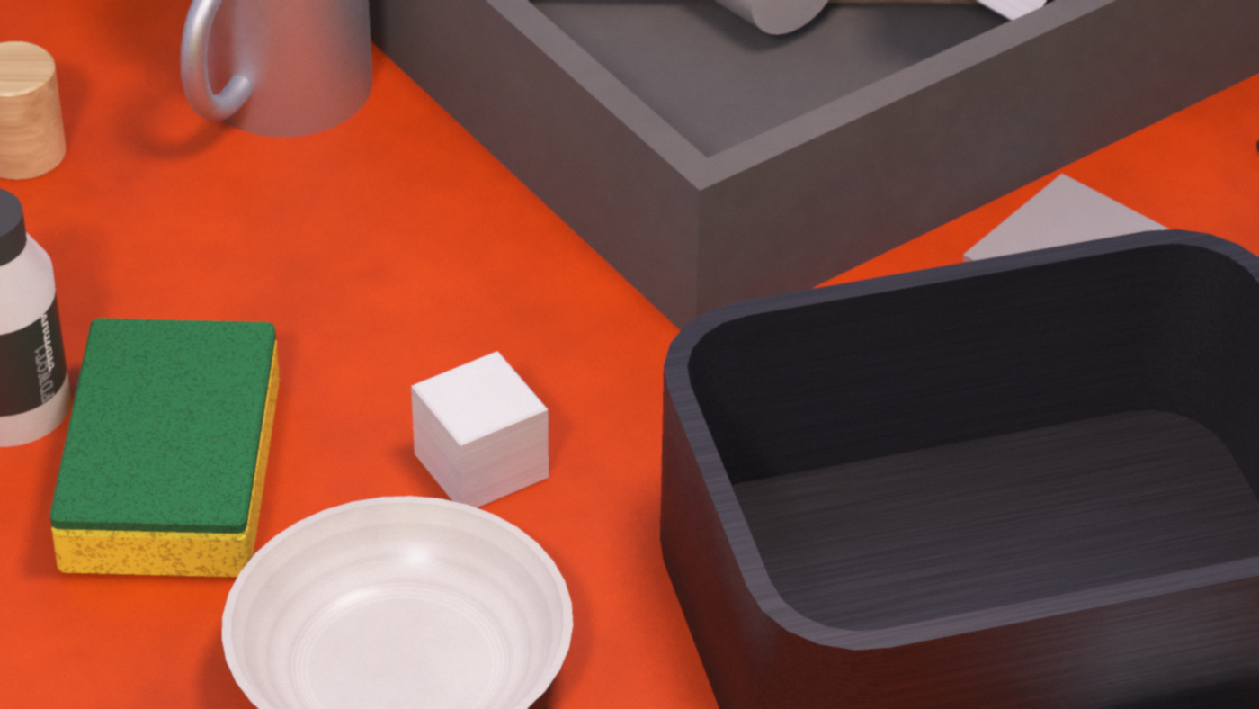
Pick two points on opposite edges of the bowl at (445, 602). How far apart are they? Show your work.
Real size ≈ 11.5 cm
Edges: (227, 602), (570, 602)
Size in the image = 570 - 227 = 343 px
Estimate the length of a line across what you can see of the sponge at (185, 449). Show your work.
Real size ≈ 7.0 cm
Edges: (67, 432), (266, 462)
Size in the image = sqrt((266 - 67)^2 + (462 - 432)^2) = 201 px
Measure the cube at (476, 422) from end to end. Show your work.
Real size ≈ 4.8 cm
Edges: (455, 368), (506, 494)
Size in the image = sqrt((506 - 455)^2 + (494 - 368)^2) = 136 px
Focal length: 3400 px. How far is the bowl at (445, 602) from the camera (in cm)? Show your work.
Depth = focal length * real size / size in the image = 3400 * 11.5 / 343 = 114.0 cm
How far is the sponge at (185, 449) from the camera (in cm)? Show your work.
Depth = focal length * real size / size in the image = 3400 * 7.0 / 201 = 118.4 cm
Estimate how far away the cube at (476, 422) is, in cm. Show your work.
Depth = focal length * real size / size in the image = 3400 * 4.8 / 136 = 120.0 cm
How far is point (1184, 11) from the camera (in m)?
1.337
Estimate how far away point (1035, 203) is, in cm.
132.7
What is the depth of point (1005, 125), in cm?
130.9
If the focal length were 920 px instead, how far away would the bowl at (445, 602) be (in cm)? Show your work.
Depth = focal length * real size / size in the image = 920 * 11.5 / 343 = 30.8 cm
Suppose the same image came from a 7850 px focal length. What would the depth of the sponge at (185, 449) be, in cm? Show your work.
Depth = focal length * real size / size in the image = 7850 * 7.0 / 201 = 273.4 cm
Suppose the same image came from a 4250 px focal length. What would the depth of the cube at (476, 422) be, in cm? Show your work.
Depth = focal length * real size / size in the image = 4250 * 4.8 / 136 = 150.0 cm
